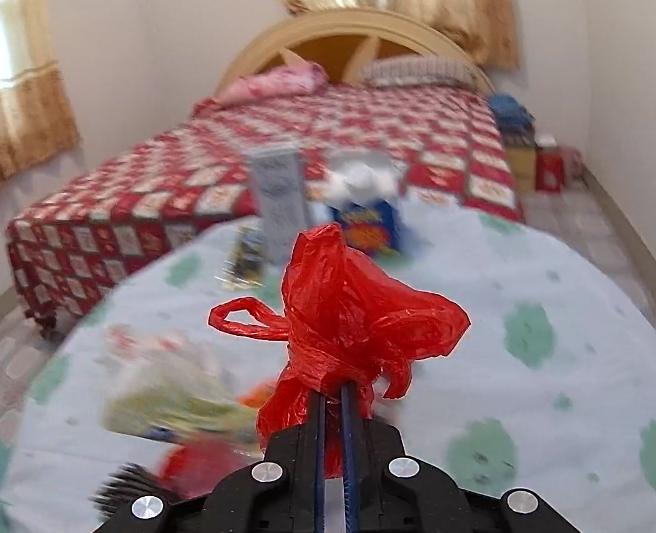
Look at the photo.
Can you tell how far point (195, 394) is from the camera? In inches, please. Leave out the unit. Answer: 7.7
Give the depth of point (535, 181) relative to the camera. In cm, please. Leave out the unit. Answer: 203.5
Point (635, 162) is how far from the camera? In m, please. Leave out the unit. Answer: 1.345
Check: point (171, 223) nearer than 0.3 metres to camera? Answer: No.
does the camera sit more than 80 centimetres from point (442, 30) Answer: Yes.
